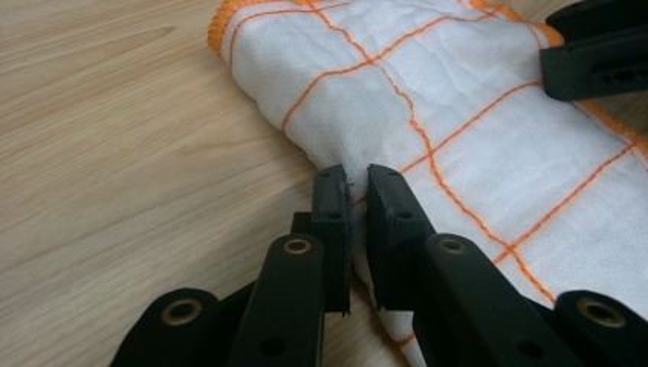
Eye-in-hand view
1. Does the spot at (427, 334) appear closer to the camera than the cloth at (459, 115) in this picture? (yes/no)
Yes.
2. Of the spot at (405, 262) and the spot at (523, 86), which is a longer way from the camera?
spot at (523, 86)
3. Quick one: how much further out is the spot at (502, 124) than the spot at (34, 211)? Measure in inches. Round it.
1
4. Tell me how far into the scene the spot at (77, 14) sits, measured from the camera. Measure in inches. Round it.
5
